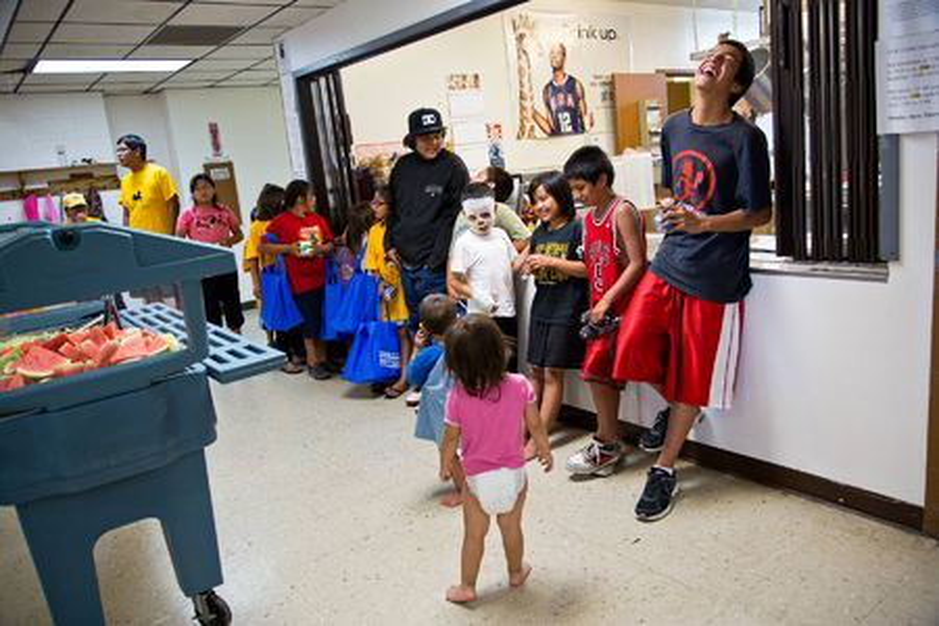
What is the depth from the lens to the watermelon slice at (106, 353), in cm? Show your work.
Edge pixels: (113, 340), (97, 368)
Physical size across the view ≈ 7.3 cm
Size in pixels = √((113 − 97)² + (368 − 340)²) = 32 px
Focal length ≈ 680 px
Depth = focal length × physical size / size in pixels = 680 × 7.3 / 32 = 155.1 cm
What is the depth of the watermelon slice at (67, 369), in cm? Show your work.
Edge pixels: (51, 375), (89, 366)
Physical size across the view ≈ 8.6 cm
Size in pixels = √((89 − 51)² + (375 − 366)²) = 39 px
Depth = focal length × physical size / size in pixels = 680 × 8.6 / 39 = 149.9 cm
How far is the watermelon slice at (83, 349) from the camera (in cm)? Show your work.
Edge pixels: (67, 348), (103, 348)
Physical size across the view ≈ 8.5 cm
Size in pixels = 103 − 67 = 36 px
Depth = focal length × physical size / size in pixels = 680 × 8.5 / 36 = 160.6 cm
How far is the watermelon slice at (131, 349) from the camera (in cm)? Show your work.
Edge pixels: (110, 358), (146, 345)
Physical size across the view ≈ 9.0 cm
Size in pixels = √((146 − 110)² + (358 − 345)²) = 38 px
Depth = focal length × physical size / size in pixels = 680 × 9.0 / 38 = 161.1 cm
